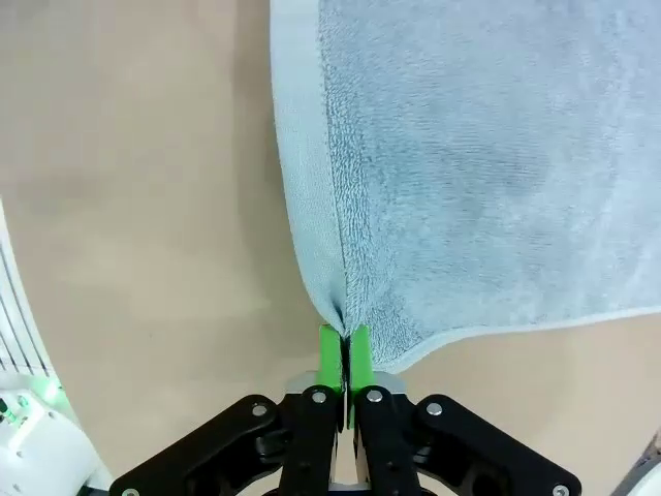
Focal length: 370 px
Q1. Quick sanity check: the spot at x=89, y=364 more than 20 in out from the camera?
A1. No.

Q2. I want to know how far the spot at x=12, y=305 is from the camera. (Unit: inches)
A2. 12.4

Q3. Let me know the depth of the towel near x=485, y=155. (Unit: inches)
A3. 6.1

Q4. Which of the spot at x=584, y=409 and the spot at x=467, y=371 is at the greater distance from the camera?
A4. spot at x=584, y=409

Q5. Which is closer: the spot at x=372, y=437, the spot at x=527, y=38?
A5. spot at x=372, y=437

Q6. For the log: distance between the spot at x=527, y=38 and the towel near x=485, y=155 (inches)?
A6. 2.4

